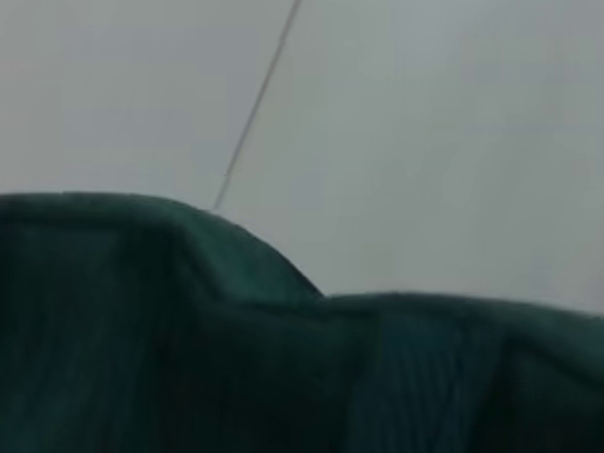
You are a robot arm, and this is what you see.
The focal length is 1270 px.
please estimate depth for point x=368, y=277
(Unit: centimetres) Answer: about 82.6 centimetres
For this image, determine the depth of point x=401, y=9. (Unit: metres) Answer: about 0.758 metres
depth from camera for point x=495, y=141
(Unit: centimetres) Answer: about 90.3 centimetres
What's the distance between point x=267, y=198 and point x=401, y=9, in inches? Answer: about 5.7 inches
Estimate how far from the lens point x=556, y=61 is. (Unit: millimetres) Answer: about 938 millimetres
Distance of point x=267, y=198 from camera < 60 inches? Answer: yes
